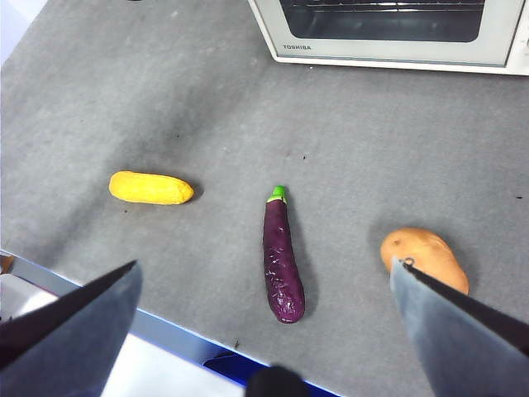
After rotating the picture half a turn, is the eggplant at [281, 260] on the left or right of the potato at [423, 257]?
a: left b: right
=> b
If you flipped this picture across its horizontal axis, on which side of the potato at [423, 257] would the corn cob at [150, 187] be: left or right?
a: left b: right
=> a
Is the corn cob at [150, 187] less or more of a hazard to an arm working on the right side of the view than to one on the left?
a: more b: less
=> b
